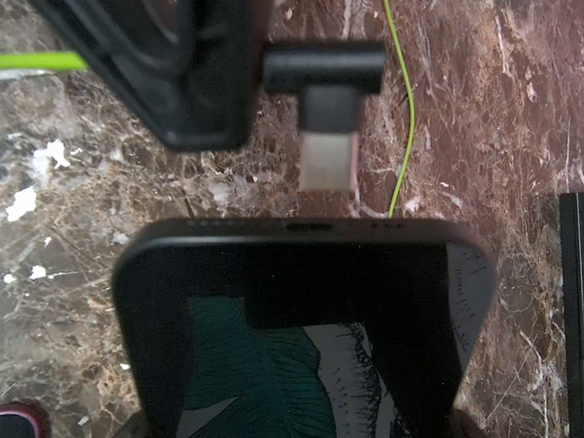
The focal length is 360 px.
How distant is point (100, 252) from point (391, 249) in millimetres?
154

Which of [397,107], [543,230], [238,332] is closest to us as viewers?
[238,332]

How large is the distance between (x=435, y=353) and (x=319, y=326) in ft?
0.081

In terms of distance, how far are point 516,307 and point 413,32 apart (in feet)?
0.746

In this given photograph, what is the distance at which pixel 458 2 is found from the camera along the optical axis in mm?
276

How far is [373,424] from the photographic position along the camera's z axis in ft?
0.259

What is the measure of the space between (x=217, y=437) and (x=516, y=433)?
340 mm

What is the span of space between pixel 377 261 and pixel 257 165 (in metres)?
0.152

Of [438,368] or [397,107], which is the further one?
[397,107]

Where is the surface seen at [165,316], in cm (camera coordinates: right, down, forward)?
(-2.3, 1.6, 6.5)

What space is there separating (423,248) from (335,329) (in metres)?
0.021

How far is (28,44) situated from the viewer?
158mm

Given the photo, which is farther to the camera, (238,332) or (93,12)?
(238,332)

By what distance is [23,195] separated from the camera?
0.517 feet

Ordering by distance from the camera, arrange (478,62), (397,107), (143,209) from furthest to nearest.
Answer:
1. (478,62)
2. (397,107)
3. (143,209)

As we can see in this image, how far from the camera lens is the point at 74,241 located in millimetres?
166

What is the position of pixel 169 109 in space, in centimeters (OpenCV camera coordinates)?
(-1.8, -1.5, 5.3)

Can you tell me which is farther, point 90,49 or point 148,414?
point 148,414

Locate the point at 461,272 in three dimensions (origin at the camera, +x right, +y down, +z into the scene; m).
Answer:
(0.030, 0.009, 0.064)

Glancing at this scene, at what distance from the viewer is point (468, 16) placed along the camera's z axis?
28.1 cm

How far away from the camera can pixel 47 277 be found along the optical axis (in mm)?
162

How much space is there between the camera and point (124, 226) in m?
0.175

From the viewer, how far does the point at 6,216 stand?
0.508ft
